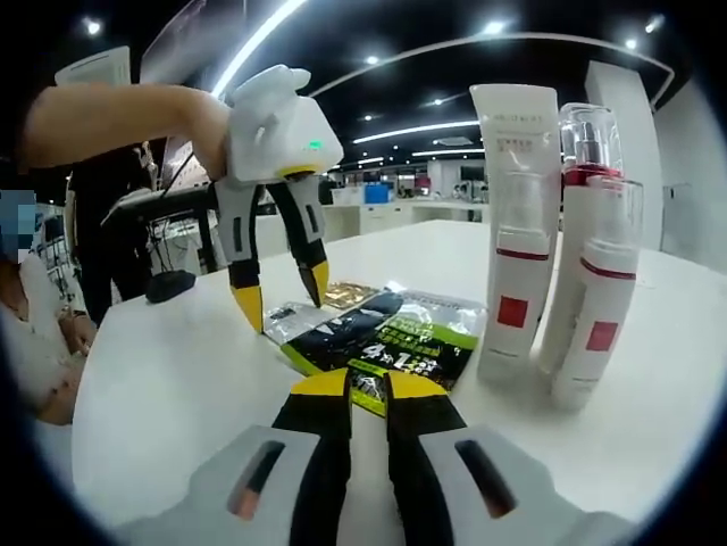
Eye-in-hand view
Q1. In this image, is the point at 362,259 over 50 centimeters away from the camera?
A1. no

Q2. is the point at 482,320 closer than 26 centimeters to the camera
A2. yes

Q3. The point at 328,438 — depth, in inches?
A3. 2.4 inches.

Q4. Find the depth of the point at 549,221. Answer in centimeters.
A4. I'd say 9.7 centimeters.

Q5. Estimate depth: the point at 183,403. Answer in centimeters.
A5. 11.2 centimeters, roughly.

